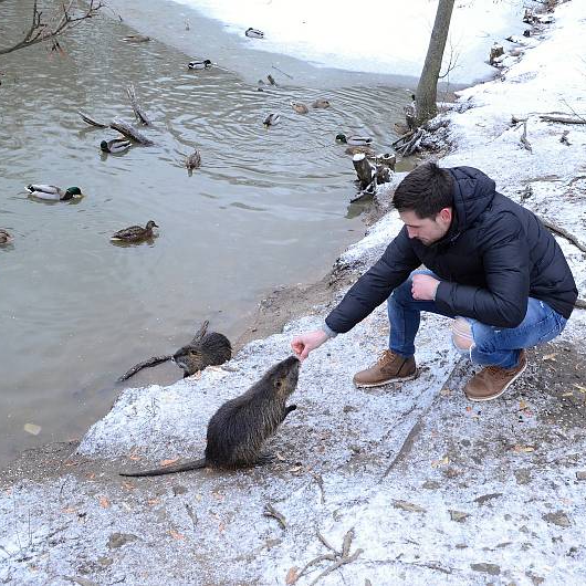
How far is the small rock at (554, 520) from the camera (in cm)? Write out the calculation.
Edge pixels: (543, 516), (569, 524)
True size ≈ 14.5 cm
Size in pixels = sqrt((569 - 543)^2 + (524 - 516)^2) = 27 px
Focal length ≈ 580 px
Distance from the camera = focal length * true size / size in pixels = 580 * 14.5 / 27 = 311.5 cm
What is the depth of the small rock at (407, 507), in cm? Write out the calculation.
Edge pixels: (392, 502), (425, 511)
True size ≈ 18.4 cm
Size in pixels = sqrt((425 - 392)^2 + (511 - 502)^2) = 34 px
Distance from the camera = focal length * true size / size in pixels = 580 * 18.4 / 34 = 313.9 cm
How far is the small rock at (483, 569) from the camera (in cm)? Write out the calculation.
Edge pixels: (471, 564), (500, 571)
True size ≈ 13.9 cm
Size in pixels = sqrt((500 - 471)^2 + (571 - 564)^2) = 30 px
Distance from the camera = focal length * true size / size in pixels = 580 * 13.9 / 30 = 268.7 cm
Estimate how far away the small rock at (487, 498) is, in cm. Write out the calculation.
Edge pixels: (475, 502), (499, 492)
True size ≈ 14.4 cm
Size in pixels = sqrt((499 - 475)^2 + (502 - 492)^2) = 26 px
Distance from the camera = focal length * true size / size in pixels = 580 * 14.4 / 26 = 321.2 cm
